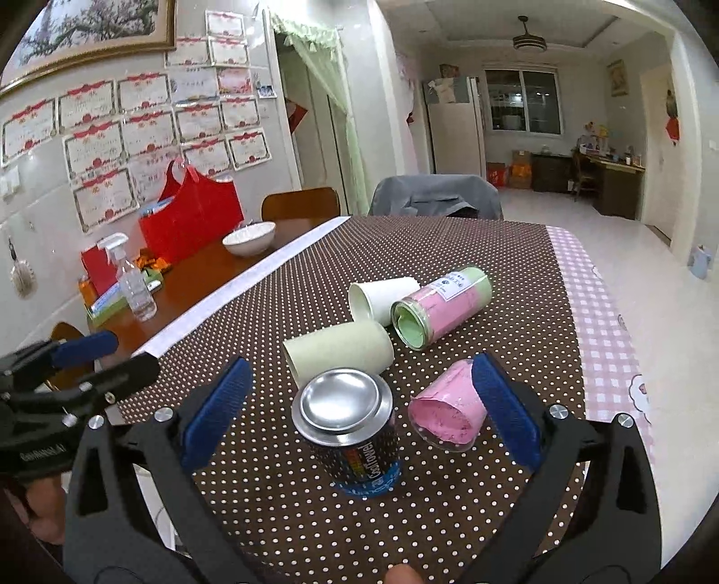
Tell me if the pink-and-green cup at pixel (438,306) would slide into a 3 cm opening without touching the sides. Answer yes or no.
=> no
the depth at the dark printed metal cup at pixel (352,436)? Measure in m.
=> 0.14 m
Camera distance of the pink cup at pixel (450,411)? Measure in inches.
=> 8 in
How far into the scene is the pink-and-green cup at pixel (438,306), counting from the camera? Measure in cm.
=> 31 cm
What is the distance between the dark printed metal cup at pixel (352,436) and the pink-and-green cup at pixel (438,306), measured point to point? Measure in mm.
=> 208 mm
